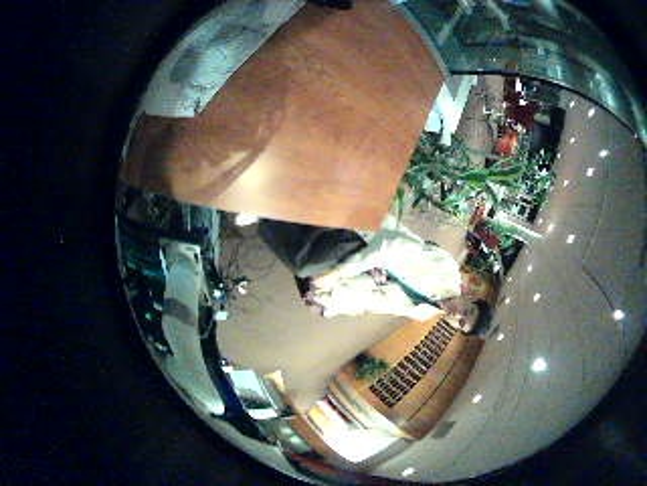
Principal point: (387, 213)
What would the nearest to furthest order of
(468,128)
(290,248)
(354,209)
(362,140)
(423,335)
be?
(362,140)
(354,209)
(290,248)
(468,128)
(423,335)

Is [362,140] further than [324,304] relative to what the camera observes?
No

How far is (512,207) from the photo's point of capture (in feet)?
13.146

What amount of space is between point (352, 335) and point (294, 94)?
10.735 feet

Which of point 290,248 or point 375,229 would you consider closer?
point 375,229

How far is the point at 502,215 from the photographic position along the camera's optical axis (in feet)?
12.866

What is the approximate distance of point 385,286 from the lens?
81.9cm

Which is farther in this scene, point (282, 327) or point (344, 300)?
point (282, 327)

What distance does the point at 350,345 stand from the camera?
7.968 feet

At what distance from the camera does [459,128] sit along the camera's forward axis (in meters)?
2.238

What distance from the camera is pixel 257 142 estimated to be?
0.604 feet

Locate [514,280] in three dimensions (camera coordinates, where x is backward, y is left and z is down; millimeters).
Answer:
(-4334, -4762, 2498)

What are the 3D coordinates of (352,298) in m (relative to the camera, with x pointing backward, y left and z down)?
(-0.699, 0.178, 0.430)

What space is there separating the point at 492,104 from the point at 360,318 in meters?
5.373

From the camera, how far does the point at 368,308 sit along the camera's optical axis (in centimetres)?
75.7

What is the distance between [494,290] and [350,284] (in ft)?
23.032

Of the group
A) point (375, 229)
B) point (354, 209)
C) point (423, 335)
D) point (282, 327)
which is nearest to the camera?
point (354, 209)

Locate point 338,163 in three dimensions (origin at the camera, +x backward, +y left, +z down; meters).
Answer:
(-0.306, 0.105, -0.109)

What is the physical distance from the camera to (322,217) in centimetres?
33.0

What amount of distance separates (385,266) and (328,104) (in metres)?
0.663

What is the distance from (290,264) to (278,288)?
0.903 m

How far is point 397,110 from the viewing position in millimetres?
349

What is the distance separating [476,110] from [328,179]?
3486mm
